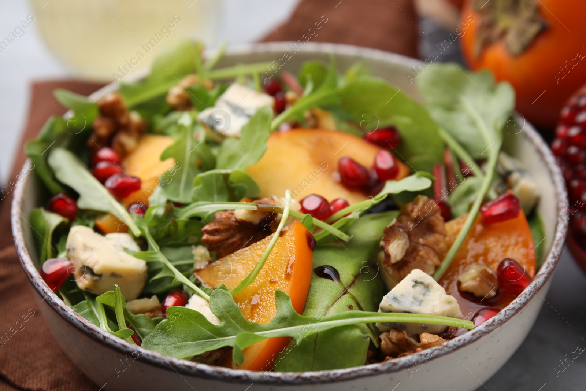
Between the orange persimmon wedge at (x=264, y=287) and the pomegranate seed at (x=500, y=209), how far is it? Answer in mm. 86 mm
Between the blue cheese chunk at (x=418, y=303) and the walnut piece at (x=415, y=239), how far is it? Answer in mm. 29 mm
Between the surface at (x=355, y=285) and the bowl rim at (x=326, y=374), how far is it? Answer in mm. 43 mm
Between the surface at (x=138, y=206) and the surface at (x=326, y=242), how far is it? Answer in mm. 68 mm
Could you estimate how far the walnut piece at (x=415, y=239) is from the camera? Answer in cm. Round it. 27 cm
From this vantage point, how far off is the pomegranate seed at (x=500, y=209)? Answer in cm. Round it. 28 cm
